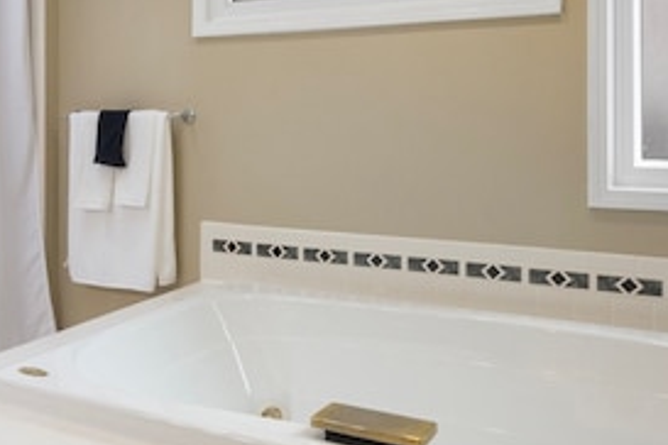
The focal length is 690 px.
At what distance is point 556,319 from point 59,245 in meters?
2.13

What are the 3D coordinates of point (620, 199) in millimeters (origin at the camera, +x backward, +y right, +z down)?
(-2044, 840, -76)

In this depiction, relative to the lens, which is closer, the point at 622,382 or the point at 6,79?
the point at 622,382

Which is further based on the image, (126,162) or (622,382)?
(126,162)

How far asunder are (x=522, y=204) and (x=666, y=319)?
518 millimetres

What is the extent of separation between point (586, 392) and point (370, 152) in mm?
998

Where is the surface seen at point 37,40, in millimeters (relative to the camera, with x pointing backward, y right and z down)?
(-2895, -1281, -794)

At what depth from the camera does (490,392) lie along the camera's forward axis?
206cm

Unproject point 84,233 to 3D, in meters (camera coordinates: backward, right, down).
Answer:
(-2.85, -1.04, 0.04)

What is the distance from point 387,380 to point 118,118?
1432 mm

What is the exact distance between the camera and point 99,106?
2886 mm

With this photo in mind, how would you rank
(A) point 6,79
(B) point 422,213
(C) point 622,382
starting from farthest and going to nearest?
(A) point 6,79, (B) point 422,213, (C) point 622,382

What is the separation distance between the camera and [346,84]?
7.81ft

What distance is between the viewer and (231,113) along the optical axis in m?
2.59

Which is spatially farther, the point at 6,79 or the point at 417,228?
the point at 6,79

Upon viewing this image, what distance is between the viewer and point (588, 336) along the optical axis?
76.8 inches

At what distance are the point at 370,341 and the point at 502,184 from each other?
650 mm

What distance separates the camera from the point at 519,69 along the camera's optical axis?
2130 mm

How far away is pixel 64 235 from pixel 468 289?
71.9 inches

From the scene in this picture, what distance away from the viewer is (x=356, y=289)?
2437mm

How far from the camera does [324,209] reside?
8.12 feet

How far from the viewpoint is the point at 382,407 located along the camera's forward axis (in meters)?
2.19

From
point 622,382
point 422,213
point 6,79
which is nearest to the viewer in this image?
point 622,382
